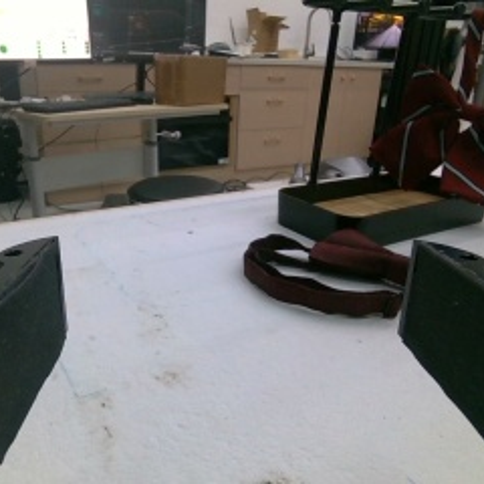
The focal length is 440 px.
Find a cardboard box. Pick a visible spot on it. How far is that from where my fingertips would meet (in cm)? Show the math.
Where the fingertips would meet: pixel (227, 270), depth: about 11.4 cm
Cardboard box: pixel (190, 75), depth: about 161.5 cm
Ahead = object depth - fingertip depth = 161.5 - 11.4 = 150.1 cm
Right of the fingertips: about -0.8 cm
Down from the fingertips: about -62.2 cm
Straight-line distance = sqrt(ahead^2 + right^2 + down^2) = sqrt(150.1^2 + (-0.8)^2 + (-62.2)^2) = 162.5 cm
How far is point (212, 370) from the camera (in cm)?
21.2
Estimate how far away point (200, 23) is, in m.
1.923
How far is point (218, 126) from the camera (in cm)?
295.2
